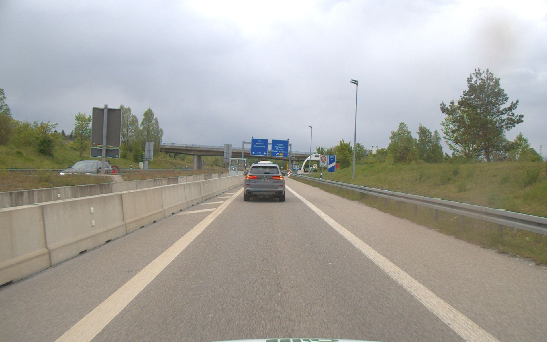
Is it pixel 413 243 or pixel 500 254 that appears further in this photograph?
pixel 413 243

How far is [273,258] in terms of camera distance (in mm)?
7935

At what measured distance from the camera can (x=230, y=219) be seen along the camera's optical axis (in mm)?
14115

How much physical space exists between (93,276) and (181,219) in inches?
291

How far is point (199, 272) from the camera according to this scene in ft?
22.5

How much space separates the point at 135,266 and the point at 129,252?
1.27 m

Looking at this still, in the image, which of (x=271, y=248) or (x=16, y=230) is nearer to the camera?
(x=16, y=230)

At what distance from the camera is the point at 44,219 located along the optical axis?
22.4ft

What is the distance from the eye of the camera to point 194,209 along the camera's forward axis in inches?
666

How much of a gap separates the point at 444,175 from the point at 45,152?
168ft

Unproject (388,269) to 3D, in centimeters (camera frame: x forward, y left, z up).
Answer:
(714, -172, -150)

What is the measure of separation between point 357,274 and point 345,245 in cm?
257

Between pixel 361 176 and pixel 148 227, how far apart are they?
40.2 m

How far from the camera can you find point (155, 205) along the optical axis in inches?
512

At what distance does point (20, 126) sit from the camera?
76938 millimetres

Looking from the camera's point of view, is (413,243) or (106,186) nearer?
(413,243)

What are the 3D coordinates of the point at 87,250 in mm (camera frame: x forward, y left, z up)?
(8140, 3367, -1393)

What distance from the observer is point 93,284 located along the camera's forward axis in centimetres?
599

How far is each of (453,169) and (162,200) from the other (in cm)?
2136

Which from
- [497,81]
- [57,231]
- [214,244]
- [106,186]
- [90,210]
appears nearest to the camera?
[57,231]

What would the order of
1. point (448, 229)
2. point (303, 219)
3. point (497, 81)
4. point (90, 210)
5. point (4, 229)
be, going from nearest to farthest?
point (4, 229)
point (90, 210)
point (448, 229)
point (303, 219)
point (497, 81)

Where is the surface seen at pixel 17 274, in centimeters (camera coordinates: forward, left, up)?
(592, 335, -130)

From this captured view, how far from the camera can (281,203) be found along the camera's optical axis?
2074cm
